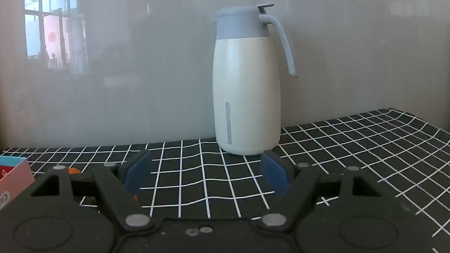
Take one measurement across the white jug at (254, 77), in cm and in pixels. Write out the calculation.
Real span: about 25.9 cm
Endpoints: (254, 6), (254, 154)
Span in the image = 154 - 6 = 148 px
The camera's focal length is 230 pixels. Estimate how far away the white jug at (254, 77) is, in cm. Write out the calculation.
Depth = focal length * real span / span in the image = 230 * 25.9 / 148 = 40.2 cm
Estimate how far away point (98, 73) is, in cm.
49.0
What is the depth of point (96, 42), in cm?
47.6
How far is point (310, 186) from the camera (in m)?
0.073
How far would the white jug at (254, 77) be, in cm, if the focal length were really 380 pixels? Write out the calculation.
Depth = focal length * real span / span in the image = 380 * 25.9 / 148 = 66.5 cm
